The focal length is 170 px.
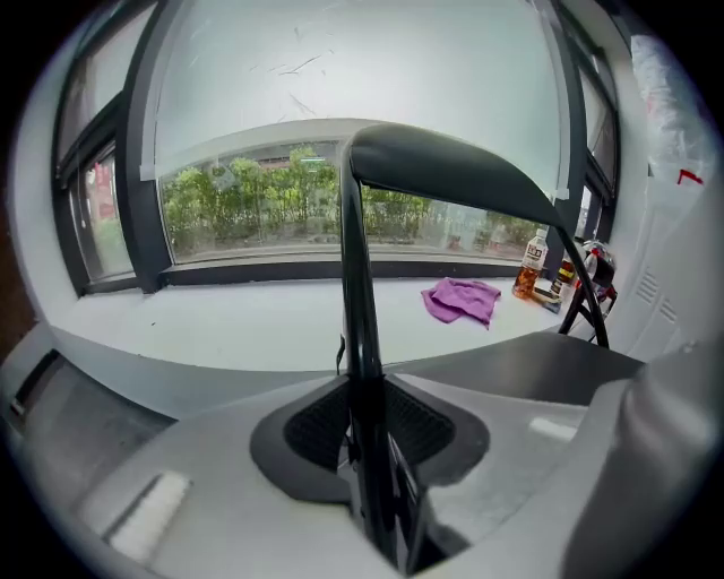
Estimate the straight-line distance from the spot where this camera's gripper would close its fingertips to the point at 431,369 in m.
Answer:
0.17

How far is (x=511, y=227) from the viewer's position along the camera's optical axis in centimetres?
54.9

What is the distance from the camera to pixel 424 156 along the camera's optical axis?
0.385ft

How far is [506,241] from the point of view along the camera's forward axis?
57.2cm

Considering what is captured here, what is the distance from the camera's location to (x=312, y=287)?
1.317 feet

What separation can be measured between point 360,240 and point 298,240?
0.42 metres

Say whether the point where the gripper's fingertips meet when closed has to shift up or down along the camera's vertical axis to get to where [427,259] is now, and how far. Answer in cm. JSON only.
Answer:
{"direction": "up", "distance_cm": 15.0}

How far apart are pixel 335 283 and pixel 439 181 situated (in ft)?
1.12

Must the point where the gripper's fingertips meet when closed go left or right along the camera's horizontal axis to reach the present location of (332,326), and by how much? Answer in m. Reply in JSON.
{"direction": "left", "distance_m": 0.064}

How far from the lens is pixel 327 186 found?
41.0cm

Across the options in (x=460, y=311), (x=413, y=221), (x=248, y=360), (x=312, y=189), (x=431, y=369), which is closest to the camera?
(x=248, y=360)

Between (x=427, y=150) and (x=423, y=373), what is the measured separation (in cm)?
27.5

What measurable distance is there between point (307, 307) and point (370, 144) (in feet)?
0.96

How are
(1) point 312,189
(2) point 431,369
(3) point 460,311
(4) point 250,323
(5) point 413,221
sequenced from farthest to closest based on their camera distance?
(5) point 413,221, (1) point 312,189, (3) point 460,311, (4) point 250,323, (2) point 431,369

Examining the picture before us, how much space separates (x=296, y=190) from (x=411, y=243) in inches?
14.55

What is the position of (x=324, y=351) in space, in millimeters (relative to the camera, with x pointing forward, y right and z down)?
(239, -59, 87)

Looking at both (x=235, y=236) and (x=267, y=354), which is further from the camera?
(x=235, y=236)

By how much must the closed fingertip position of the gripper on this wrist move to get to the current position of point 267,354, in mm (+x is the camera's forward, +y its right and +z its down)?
(111, -149, 38)

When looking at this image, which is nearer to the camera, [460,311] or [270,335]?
[270,335]

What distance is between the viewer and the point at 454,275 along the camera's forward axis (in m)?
0.50

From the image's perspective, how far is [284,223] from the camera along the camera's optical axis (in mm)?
437

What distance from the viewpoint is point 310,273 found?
0.43 meters

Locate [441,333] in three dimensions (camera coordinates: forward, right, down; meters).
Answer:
(0.284, 0.138, 0.073)

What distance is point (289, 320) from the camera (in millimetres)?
295

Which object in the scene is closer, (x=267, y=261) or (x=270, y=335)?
(x=270, y=335)

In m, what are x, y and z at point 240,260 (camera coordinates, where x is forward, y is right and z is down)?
(0.413, -0.348, -0.088)

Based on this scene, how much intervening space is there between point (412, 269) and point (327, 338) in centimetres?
32.1
